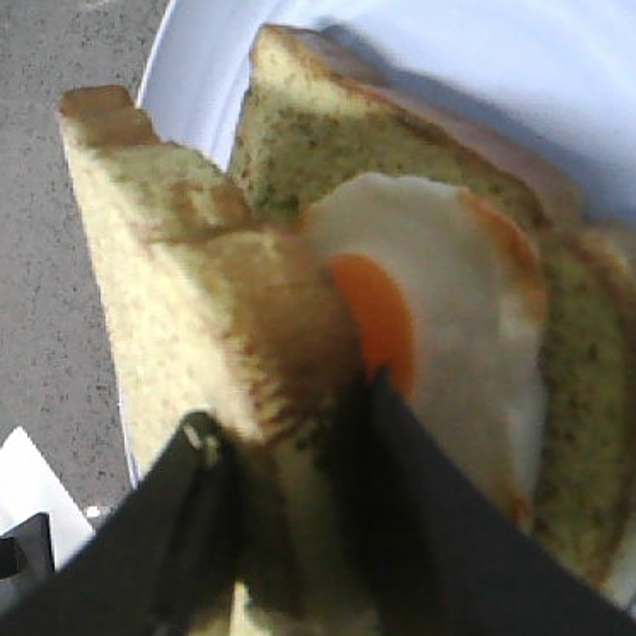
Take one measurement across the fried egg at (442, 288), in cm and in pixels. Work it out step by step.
Real size ≈ 6.0 cm
Endpoints: (389, 176), (535, 484)
Size in the image = √((535 − 389)² + (484 − 176)²) = 341 px
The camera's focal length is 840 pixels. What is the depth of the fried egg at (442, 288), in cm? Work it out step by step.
Distance = focal length × real size / size in the image = 840 × 6.0 / 341 = 14.8 cm
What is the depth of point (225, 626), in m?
0.10
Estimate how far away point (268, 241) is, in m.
0.10
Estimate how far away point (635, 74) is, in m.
0.15
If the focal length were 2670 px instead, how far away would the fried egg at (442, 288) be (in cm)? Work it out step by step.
Distance = focal length × real size / size in the image = 2670 × 6.0 / 341 = 47.0 cm
